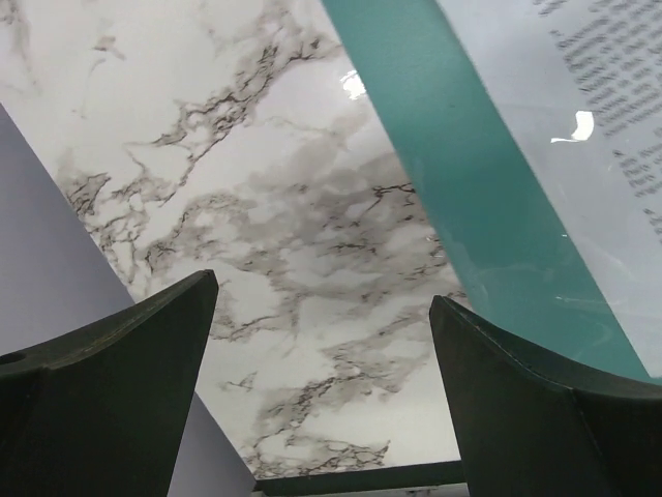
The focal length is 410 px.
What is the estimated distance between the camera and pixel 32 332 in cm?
23.1

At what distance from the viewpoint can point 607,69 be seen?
0.137m

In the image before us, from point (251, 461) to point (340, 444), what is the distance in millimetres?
77

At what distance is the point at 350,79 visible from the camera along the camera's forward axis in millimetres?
165

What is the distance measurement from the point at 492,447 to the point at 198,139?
17.8 cm

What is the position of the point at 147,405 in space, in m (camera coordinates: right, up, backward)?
(-0.047, -0.038, -0.101)

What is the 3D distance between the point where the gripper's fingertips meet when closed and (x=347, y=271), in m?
0.055

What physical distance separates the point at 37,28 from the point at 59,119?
43 mm

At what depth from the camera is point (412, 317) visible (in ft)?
0.656

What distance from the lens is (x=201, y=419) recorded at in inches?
12.08

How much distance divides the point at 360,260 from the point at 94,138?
0.158m

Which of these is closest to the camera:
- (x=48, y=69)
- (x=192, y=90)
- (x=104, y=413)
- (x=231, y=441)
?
(x=104, y=413)

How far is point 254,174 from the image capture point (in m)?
0.196

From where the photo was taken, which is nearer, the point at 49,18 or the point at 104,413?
the point at 104,413

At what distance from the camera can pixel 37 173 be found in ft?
0.807

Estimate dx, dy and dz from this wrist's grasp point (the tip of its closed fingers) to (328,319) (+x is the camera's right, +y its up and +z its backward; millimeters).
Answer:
(4, -16, -67)

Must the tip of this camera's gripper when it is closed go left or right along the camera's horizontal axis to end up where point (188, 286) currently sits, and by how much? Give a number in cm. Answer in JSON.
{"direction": "left", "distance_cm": 4.2}

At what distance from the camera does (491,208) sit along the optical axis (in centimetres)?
16.8

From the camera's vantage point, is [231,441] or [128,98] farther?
[231,441]

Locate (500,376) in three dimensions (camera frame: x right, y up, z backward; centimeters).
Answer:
(3.6, -2.6, -8.7)

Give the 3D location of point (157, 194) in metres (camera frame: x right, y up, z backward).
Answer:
(-0.095, 0.032, -0.218)

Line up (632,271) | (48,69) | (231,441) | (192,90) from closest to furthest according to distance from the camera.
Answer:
(632,271), (192,90), (48,69), (231,441)

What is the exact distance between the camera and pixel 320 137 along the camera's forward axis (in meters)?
0.178

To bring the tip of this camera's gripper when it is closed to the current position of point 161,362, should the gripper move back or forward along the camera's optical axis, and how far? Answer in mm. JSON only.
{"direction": "back", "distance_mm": 40}

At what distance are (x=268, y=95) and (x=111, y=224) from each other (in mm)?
130

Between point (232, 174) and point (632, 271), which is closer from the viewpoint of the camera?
point (632, 271)

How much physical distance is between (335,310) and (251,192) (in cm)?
7.4
